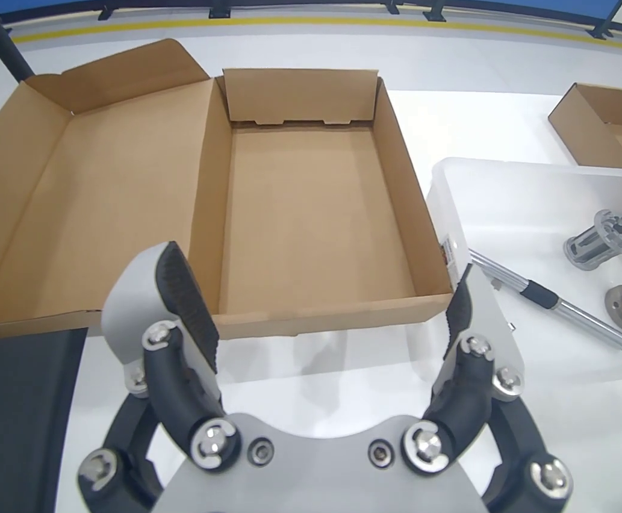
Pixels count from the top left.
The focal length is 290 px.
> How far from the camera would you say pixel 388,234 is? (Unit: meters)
0.320 m
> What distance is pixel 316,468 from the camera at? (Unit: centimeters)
5.9 cm
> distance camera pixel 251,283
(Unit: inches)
11.3 in
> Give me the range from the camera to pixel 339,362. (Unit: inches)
10.7 in
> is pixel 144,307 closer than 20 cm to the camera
Yes
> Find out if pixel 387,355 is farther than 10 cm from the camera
Yes
